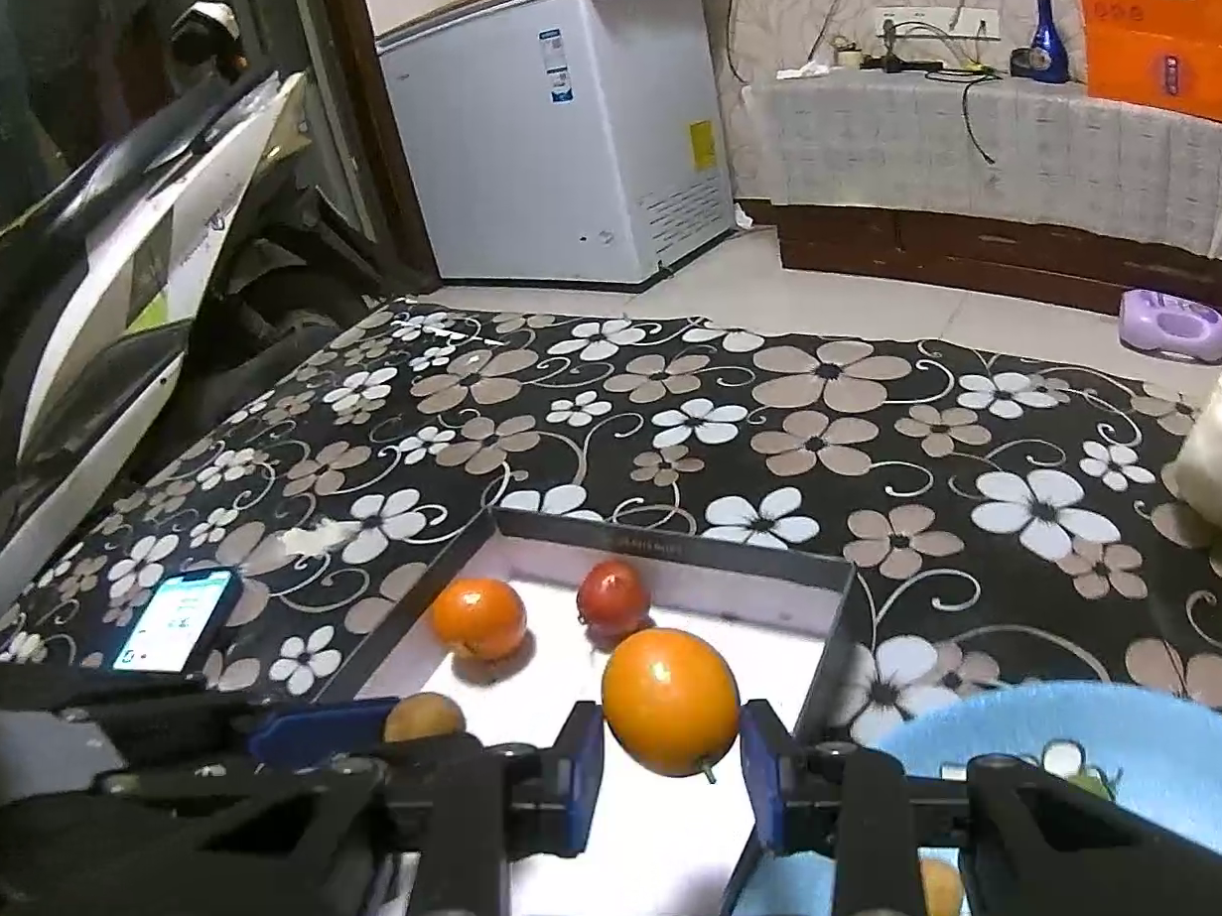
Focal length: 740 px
**The blue plate @ (1176, 762) is the goal: which vertical direction on screen gets the red fruit @ (613, 601) there?**
down

**Does the orange tomato @ (481, 619) span less than 7 cm in width? Return a boolean.**
true

**Assuming the blue plate @ (1176, 762) stays put, should the orange tomato @ (481, 619) be carried down or up in the picture to reach it?**
down

